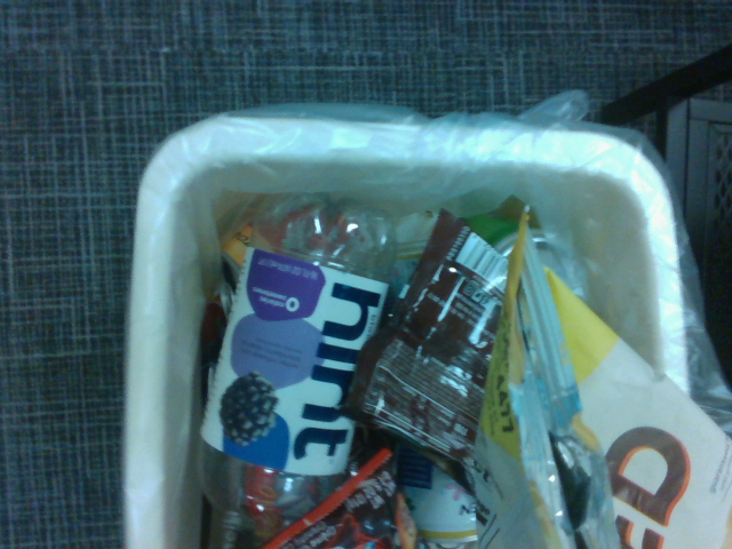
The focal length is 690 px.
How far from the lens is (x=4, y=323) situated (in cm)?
114.6

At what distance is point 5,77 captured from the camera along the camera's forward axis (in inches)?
45.07

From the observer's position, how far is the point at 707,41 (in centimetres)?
132.4

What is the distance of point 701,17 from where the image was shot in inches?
52.12

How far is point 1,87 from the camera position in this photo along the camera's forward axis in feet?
3.754

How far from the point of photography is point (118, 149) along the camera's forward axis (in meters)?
1.166

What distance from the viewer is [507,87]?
4.129 feet

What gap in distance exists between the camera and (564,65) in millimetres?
1275
